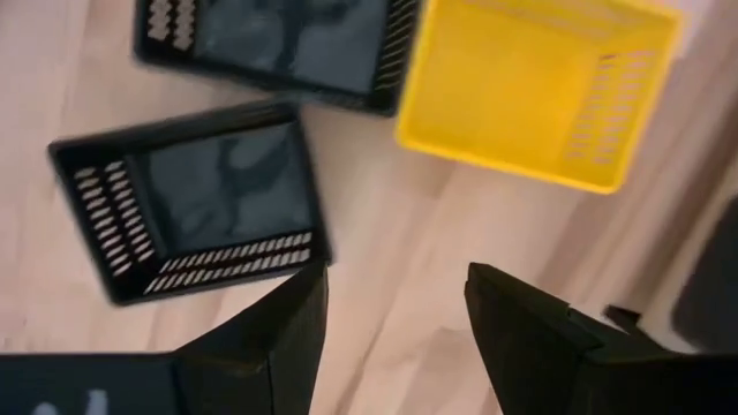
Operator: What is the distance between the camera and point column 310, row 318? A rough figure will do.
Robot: 8 cm
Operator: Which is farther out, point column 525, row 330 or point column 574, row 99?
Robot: point column 574, row 99
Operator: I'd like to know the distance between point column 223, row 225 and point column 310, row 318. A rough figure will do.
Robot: 24 cm
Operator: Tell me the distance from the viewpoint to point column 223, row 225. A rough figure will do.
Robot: 30 cm
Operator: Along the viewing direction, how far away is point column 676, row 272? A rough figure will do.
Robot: 30 cm
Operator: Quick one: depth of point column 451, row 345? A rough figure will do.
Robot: 34 cm
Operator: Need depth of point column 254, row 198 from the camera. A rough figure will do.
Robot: 29 cm
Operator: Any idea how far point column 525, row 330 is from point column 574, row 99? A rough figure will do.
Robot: 27 cm
